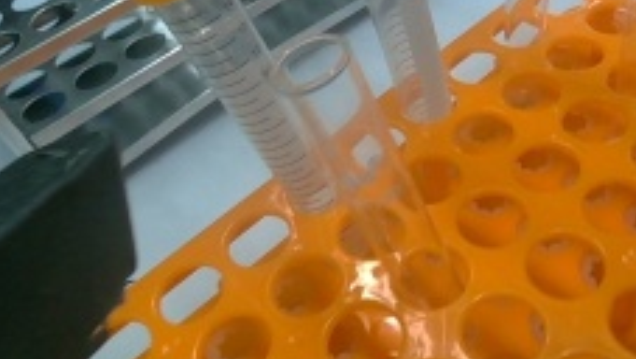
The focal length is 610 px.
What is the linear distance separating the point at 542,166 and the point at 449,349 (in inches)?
2.44

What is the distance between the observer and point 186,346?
0.502ft

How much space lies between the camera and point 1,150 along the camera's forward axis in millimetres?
320

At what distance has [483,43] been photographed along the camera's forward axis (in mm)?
201

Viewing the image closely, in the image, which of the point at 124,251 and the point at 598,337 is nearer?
the point at 124,251

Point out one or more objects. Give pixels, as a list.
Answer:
- uncapped clear tube (348, 158)

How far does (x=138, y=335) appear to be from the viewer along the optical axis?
175mm

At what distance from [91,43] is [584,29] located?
20.6cm

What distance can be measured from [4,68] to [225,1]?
0.131 meters

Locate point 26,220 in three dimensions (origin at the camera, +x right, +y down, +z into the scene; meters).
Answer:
(-0.032, 0.004, 0.071)

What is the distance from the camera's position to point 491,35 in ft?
0.669

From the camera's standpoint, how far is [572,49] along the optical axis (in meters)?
0.191

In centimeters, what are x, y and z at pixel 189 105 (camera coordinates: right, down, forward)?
(-5.6, -3.3, 27.6)

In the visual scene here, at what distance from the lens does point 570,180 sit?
157mm

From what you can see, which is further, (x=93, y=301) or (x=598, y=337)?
(x=598, y=337)

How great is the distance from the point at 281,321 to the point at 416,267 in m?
0.035

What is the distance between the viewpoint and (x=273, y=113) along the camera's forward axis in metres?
0.148

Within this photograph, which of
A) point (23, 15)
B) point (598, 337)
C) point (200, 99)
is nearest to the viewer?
point (598, 337)
